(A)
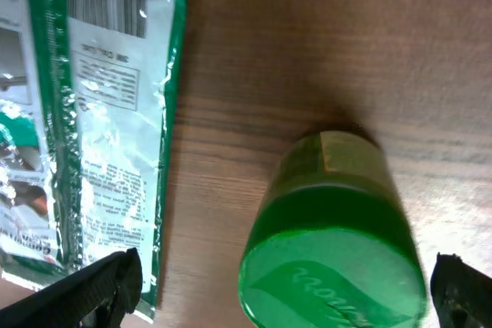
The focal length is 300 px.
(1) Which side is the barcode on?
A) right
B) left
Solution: B
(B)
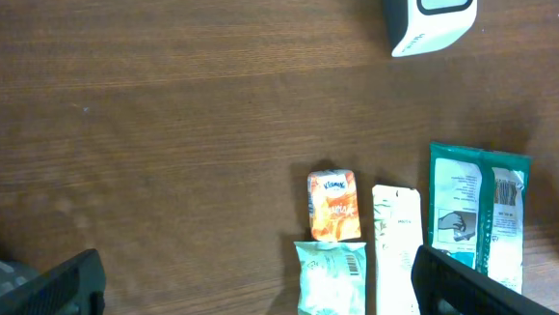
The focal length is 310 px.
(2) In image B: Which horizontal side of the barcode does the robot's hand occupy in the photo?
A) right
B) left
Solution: B
